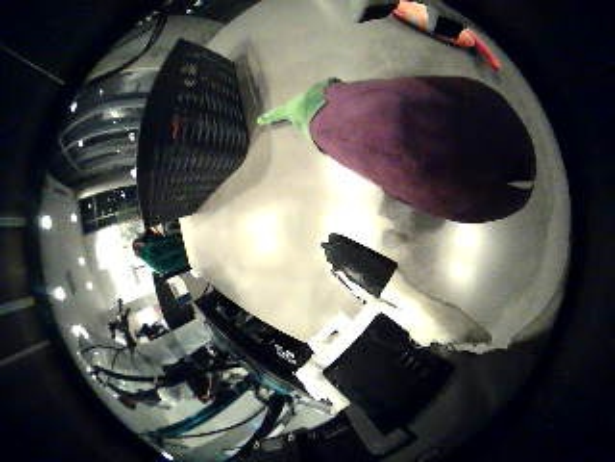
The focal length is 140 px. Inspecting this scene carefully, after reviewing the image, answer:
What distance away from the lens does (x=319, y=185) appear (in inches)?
5.54

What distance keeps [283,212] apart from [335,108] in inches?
4.95

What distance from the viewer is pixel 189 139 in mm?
105

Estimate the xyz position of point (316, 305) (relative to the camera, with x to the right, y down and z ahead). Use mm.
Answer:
(14, 103, 178)

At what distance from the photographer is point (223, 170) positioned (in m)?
0.182

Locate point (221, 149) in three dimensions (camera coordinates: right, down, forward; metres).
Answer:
(-0.100, -0.094, 0.145)

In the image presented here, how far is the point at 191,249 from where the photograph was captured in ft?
1.413

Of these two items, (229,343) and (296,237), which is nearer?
(296,237)

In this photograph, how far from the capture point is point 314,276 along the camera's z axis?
169mm

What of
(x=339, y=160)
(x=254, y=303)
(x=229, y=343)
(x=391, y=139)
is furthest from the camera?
(x=229, y=343)

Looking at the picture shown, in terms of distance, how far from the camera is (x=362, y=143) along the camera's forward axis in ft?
0.200

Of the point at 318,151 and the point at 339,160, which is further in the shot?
the point at 318,151

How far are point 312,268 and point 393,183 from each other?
0.128 m

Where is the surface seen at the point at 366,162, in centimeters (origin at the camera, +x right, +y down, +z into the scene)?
(3.2, -3.5, 7.0)

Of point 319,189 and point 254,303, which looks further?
point 254,303

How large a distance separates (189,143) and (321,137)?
133mm

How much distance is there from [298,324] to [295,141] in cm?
25.8

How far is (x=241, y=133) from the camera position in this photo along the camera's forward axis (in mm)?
161

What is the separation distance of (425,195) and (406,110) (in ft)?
0.134

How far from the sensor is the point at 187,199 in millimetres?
216

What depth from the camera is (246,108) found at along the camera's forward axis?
0.552 ft

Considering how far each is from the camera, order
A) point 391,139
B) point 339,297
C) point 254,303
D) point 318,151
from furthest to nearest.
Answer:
1. point 254,303
2. point 339,297
3. point 318,151
4. point 391,139

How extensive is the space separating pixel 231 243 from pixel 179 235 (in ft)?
6.855
